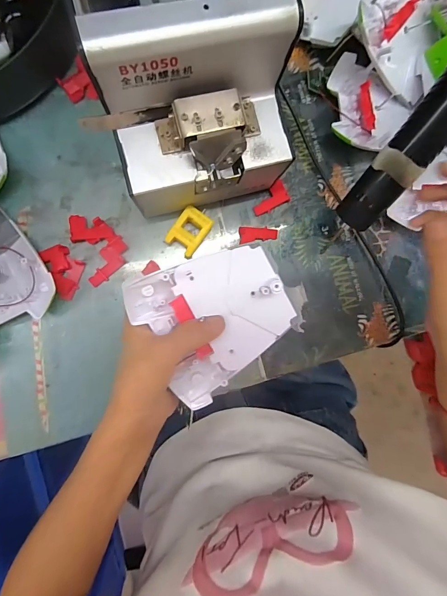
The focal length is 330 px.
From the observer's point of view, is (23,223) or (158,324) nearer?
(158,324)

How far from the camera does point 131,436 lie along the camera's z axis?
0.247 meters

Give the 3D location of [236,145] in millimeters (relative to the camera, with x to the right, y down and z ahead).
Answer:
(10, -107, 218)

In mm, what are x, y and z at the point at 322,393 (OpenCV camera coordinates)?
(129, 121, 444)

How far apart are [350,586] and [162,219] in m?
0.286

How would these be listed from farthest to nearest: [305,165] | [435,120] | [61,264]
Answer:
[305,165], [61,264], [435,120]

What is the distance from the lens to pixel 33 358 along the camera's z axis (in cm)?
30.0

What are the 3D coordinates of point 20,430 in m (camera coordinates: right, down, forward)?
(-0.173, 0.110, 0.298)

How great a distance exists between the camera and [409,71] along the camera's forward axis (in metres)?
0.290

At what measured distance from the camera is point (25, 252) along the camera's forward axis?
277 millimetres

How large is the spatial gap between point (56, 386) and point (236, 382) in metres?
0.161

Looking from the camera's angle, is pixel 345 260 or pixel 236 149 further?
pixel 345 260

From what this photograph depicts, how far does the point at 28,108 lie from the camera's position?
28.9cm

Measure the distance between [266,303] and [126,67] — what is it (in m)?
0.170

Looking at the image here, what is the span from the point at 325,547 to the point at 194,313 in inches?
6.53

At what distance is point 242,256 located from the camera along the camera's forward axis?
0.230 m

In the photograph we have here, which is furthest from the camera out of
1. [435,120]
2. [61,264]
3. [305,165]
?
[305,165]

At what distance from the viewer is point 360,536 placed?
0.748 ft

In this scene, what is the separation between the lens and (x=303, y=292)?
32.1 centimetres

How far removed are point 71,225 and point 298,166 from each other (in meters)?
0.223

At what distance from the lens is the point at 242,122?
8.14 inches

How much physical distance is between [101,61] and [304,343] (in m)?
0.274
